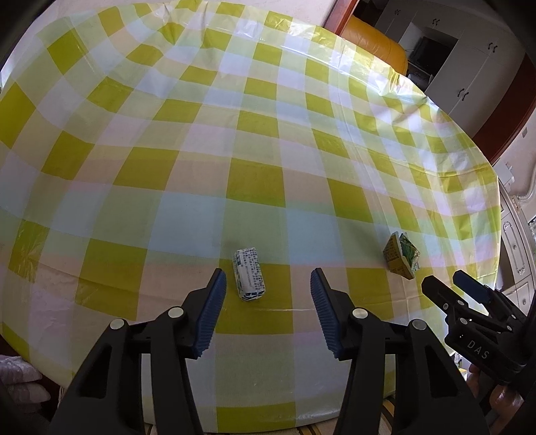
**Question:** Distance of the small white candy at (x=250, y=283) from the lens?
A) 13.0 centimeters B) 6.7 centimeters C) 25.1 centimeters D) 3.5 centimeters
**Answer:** A)

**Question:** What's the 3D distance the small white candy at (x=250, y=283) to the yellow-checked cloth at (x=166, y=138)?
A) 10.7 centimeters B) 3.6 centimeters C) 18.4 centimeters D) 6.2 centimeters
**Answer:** C)

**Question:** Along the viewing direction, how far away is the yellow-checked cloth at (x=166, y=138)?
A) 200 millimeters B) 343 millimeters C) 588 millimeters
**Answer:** A)

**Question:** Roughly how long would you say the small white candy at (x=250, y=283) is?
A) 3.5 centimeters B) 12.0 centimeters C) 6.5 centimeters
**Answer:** A)

